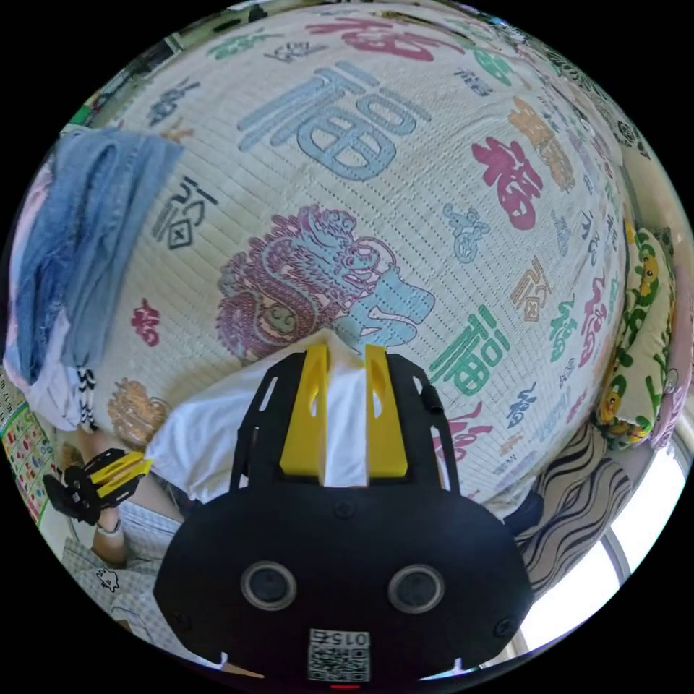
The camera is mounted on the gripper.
Q1. How much farther from the viewer is pixel (x=176, y=438) than pixel (x=503, y=217)? Use a full sentence.
A1. The distance from the camera to pixel (x=176, y=438) minus the distance to pixel (x=503, y=217) comes out to 3.9 cm.

Q2. What distance separates pixel (x=176, y=290) from the camera? Tell me briefly.
A2. The camera sees pixel (x=176, y=290) at a depth of 13.5 cm.

Q3. How far does pixel (x=300, y=252) lie from the point of view of this shot? Tell me briefly.
A3. In camera coordinates, pixel (x=300, y=252) has a depth of 14.3 cm.

Q4. Is pixel (x=481, y=460) more than 15 cm from where the picture was taken?
A4. Yes.

